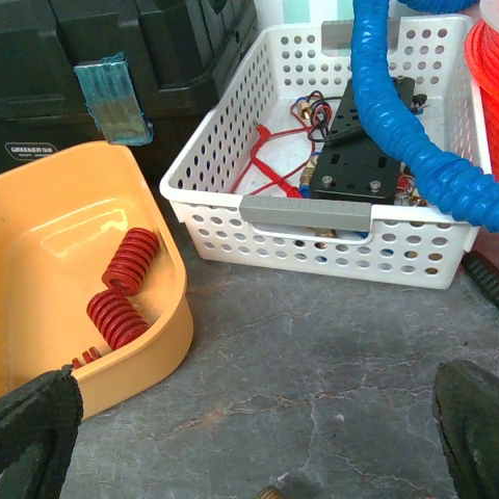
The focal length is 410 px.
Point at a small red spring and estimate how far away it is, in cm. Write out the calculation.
Pixel: (127, 269)
Edge pixels: (115, 252), (148, 269)
Size in pixels = √((148 − 115)² + (269 − 252)²) = 37 px
Actual size ≈ 2.8 cm
Depth = focal length × actual size / size in pixels = 410 × 2.8 / 37 = 31.0 cm
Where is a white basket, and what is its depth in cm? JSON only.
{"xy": [414, 246], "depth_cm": 25.1}
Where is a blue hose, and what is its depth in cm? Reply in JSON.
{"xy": [453, 184], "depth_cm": 20.0}
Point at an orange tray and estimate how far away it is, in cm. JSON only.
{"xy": [28, 243], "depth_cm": 38.5}
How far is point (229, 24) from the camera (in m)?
0.37
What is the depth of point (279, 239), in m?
0.29
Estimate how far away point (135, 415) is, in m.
0.26
